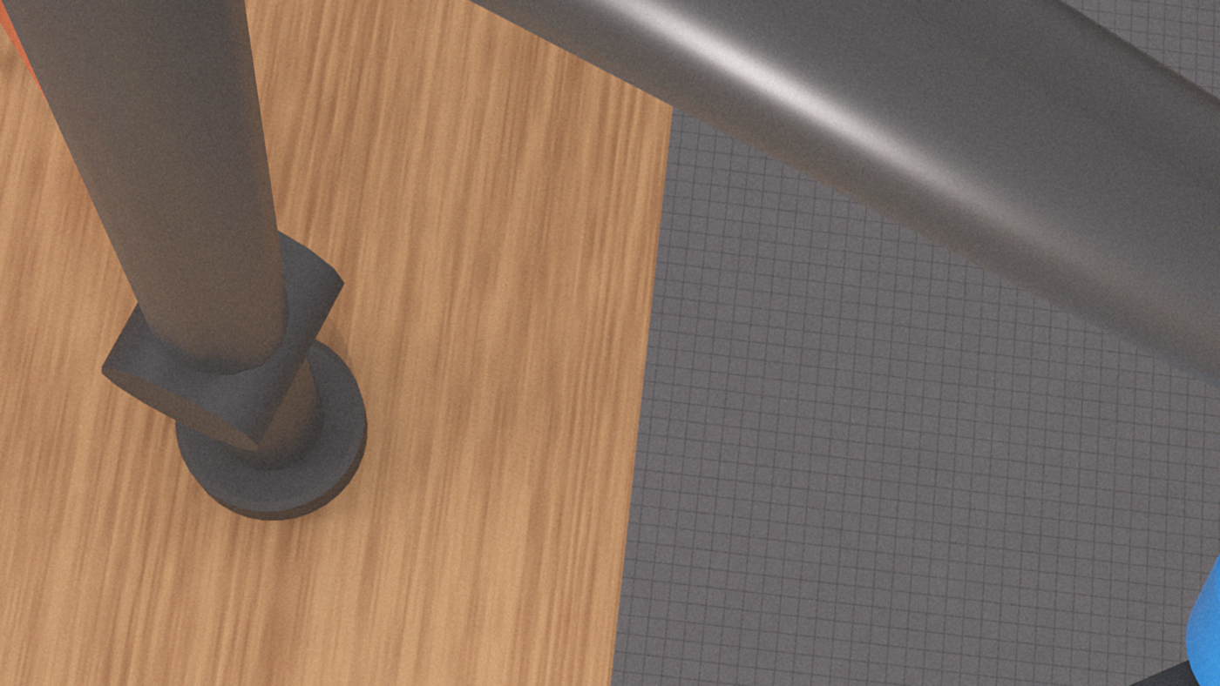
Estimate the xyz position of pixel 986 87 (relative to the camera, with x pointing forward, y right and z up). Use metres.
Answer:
(0.347, 0.070, 0.047)

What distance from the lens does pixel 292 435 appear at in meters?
0.87

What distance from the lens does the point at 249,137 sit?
51.8 cm

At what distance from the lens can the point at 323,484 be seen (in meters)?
0.92

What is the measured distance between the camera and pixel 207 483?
92.1 centimetres

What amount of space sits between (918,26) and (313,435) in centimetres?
61.5

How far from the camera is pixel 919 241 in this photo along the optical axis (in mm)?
1779

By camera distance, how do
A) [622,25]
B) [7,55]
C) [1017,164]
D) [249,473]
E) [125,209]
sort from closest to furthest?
[622,25] → [1017,164] → [125,209] → [249,473] → [7,55]

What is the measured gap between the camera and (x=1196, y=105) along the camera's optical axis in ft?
1.24

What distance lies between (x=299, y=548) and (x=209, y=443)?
0.236 feet

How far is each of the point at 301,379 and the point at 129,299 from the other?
0.19 metres

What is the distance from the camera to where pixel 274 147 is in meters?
1.00

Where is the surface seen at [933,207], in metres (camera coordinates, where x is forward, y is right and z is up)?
(0.364, 0.063, 0.026)

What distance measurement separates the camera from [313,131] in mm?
1009

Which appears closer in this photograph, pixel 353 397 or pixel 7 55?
pixel 353 397

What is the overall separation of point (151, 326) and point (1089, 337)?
48.38 inches

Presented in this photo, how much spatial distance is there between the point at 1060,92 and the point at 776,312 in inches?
55.07

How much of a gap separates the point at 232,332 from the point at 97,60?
26.4 cm

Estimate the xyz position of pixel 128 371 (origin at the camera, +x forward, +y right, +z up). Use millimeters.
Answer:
(734, -189, -11)

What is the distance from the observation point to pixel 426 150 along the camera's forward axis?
101.0 cm

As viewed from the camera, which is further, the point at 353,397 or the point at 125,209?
the point at 353,397

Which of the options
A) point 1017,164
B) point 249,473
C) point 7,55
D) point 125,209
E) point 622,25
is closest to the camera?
point 622,25
